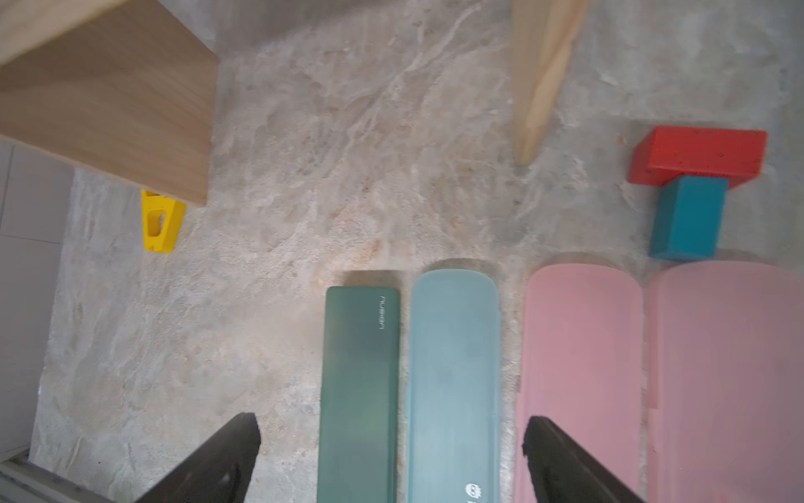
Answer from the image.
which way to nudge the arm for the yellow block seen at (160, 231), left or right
Left.
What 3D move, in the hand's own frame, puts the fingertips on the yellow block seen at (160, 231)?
Left by 32.5 centimeters, then down by 5.0 centimeters, then forward by 30.5 centimeters.
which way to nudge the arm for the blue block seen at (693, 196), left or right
Right.
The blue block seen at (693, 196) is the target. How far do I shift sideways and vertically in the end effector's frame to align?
Right by 20.3 centimeters, then up by 4.1 centimeters.
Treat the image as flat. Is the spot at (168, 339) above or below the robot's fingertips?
Above.
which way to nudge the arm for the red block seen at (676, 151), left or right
Right.
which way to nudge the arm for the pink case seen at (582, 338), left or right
Right.
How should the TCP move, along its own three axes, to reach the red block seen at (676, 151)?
Right by 19.3 centimeters, then up by 6.6 centimeters, then forward by 14.3 centimeters.
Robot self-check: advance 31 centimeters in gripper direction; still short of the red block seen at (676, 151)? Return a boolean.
False
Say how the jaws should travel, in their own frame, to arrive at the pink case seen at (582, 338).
Right by 14.8 centimeters, then down by 5.9 centimeters, then forward by 11.1 centimeters.
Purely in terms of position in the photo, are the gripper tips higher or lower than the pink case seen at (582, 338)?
Lower.
